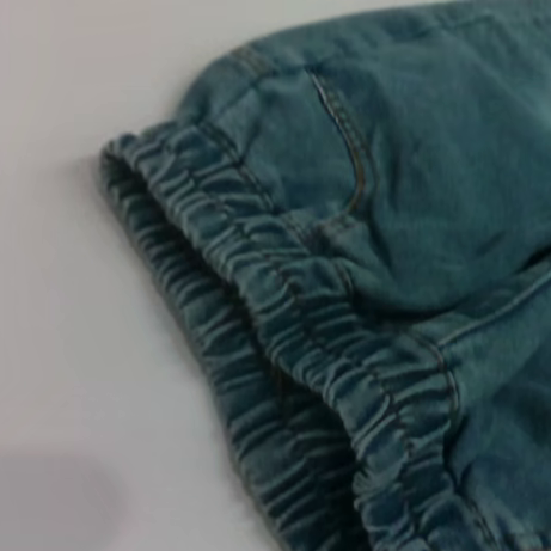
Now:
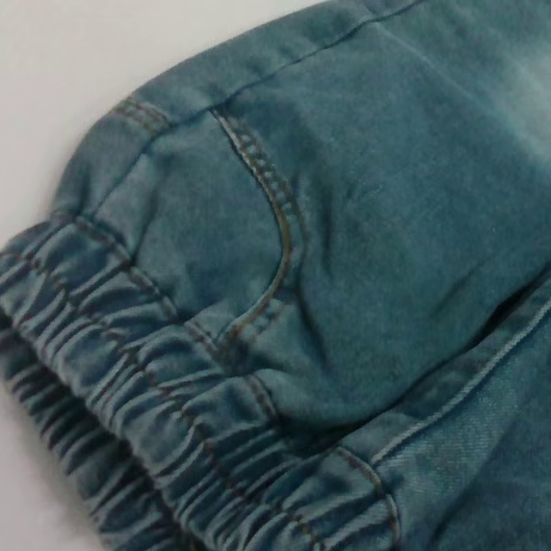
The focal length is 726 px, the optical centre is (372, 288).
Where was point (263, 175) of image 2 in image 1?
[344, 125]
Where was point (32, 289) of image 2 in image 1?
[165, 163]
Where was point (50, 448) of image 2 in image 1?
[168, 286]
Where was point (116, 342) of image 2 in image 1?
[226, 215]
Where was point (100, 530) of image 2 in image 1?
[204, 353]
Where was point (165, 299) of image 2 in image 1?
[265, 194]
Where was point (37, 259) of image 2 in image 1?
[168, 144]
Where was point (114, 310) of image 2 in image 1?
[226, 192]
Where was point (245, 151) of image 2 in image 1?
[330, 104]
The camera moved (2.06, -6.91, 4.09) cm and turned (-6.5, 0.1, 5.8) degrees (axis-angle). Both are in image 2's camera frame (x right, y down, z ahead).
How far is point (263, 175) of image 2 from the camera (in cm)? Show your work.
Match in image 1: (344, 125)
Lens distortion: small
With the camera's turn undone = (344, 125) rotated by (6.5, -0.1, -5.8) degrees = (321, 40)
Parallax in y = 40 - 175 = -135 px
Pixels from centre = 40 - 288 = -248 px
Depth = (focal length * move down - pixels from centre * move ahead) / parallax = (726 * (-6.91) - (-248) * 4.09) / (-135) = (-5016.66 - (-1014.32)) / (-135) = -4002.34 / (-135) = 29.6 cm
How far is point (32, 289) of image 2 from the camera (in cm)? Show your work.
Match in image 1: (165, 163)
Lens distortion: small
With the camera's turn undone = (165, 163) rotated by (6.5, -0.1, -5.8) degrees = (142, 99)
Parallax in y = 99 - 289 = -190 px
Pixels from centre = 99 - 288 = -189 px
Depth = (focal length * move down - pixels from centre * move ahead) / parallax = (726 * (-6.91) - (-189) * 4.09) / (-190) = (-5016.66 - (-773.01)) / (-190) = -4243.65 / (-190) = 22.3 cm
